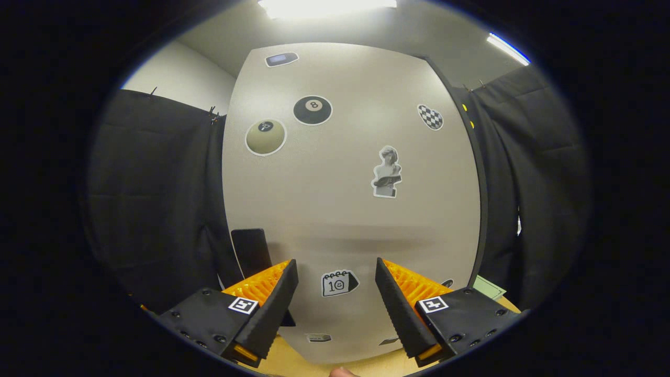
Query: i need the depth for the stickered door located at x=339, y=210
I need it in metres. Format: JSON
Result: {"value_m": 0.160}
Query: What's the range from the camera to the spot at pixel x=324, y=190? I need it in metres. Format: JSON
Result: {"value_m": 0.159}
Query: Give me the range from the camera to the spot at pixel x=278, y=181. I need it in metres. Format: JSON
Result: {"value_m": 0.153}
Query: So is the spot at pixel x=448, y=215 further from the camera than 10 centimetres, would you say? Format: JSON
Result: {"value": true}
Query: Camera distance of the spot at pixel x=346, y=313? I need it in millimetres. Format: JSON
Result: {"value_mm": 156}
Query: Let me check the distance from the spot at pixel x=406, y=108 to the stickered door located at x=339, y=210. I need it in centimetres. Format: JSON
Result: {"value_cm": 17.0}
